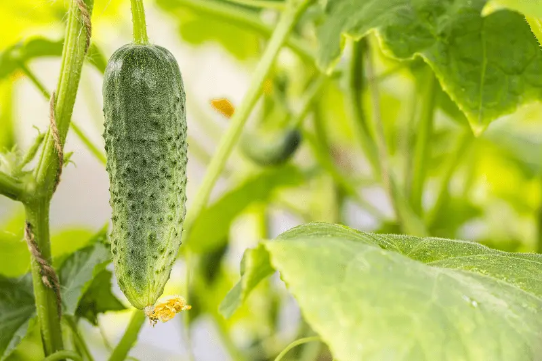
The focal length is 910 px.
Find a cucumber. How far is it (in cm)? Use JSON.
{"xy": [145, 168], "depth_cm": 35.9}
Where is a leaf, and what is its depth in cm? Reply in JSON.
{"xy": [236, 204], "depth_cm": 61.0}
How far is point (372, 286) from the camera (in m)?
0.326
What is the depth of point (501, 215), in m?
0.772
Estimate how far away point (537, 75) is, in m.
0.435
